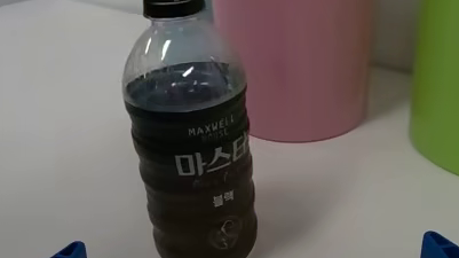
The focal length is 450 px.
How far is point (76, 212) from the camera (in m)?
0.348
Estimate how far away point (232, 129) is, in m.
0.244
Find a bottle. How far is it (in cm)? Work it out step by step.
Location: (194, 130)
Edges: (131, 132), (246, 107)
Size in pixels = √((246 − 131)² + (132 − 107)²) = 118 px
True size ≈ 6.4 cm
Distance = focal length × true size / size in pixels = 450 × 6.4 / 118 = 24.4 cm
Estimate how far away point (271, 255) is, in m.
0.298
